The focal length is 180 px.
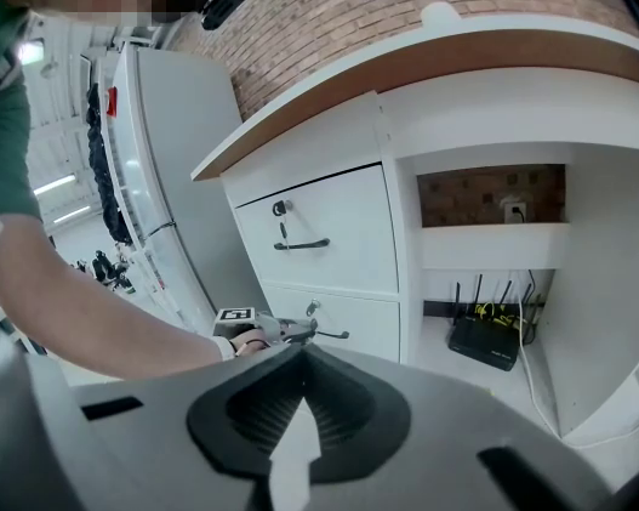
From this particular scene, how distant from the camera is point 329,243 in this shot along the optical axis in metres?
0.273

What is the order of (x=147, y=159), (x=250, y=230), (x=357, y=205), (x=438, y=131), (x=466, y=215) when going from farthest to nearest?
(x=466, y=215)
(x=147, y=159)
(x=250, y=230)
(x=357, y=205)
(x=438, y=131)

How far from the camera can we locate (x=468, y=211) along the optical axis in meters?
0.578

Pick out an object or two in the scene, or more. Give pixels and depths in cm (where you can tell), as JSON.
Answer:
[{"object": "black router", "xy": [485, 341]}, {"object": "tall grey cabinet", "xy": [173, 169], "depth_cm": 51.4}]

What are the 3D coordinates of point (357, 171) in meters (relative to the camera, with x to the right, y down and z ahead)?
(0.046, -0.099, 0.207)

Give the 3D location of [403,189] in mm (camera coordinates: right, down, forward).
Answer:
(102, -79, 209)

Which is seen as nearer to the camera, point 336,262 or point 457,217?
point 336,262

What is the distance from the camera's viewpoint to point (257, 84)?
2.305 ft

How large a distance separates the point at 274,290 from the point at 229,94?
1007mm

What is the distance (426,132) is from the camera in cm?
15.8

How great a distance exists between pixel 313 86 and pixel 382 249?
0.642ft

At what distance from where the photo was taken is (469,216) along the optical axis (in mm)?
583

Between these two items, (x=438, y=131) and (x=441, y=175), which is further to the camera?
(x=441, y=175)

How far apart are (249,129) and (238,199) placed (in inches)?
7.11

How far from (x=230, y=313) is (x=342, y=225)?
0.232 m

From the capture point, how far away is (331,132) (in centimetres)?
19.6

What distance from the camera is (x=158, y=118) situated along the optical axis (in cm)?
43.0

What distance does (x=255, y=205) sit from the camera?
32.1cm
